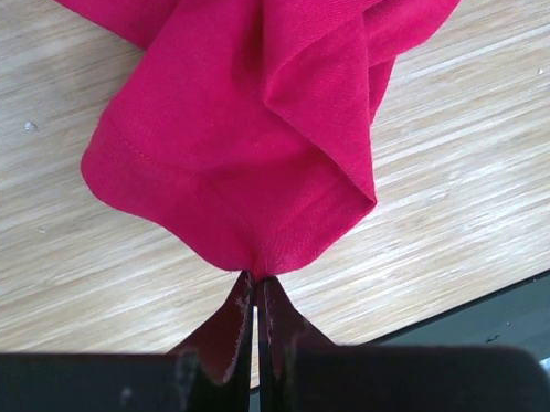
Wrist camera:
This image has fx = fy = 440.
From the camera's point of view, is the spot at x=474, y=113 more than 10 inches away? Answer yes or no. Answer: no
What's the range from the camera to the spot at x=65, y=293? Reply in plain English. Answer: The spot at x=65, y=293 sits 7.3 inches from the camera.
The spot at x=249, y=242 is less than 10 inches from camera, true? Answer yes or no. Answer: yes
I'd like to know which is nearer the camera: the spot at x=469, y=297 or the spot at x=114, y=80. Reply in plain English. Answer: Measured from the camera, the closer of the spot at x=469, y=297 and the spot at x=114, y=80 is the spot at x=114, y=80.
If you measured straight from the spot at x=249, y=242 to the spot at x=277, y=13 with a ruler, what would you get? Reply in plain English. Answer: The estimated distance from the spot at x=277, y=13 to the spot at x=249, y=242 is 2.6 inches.
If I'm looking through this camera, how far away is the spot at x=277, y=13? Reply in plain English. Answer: The spot at x=277, y=13 sits 4.5 inches from the camera.
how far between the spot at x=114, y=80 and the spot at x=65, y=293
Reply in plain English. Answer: The segment joining the spot at x=114, y=80 and the spot at x=65, y=293 has a length of 3.9 inches.
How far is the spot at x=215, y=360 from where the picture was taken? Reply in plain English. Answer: The camera depth at the spot at x=215, y=360 is 3.0 inches.
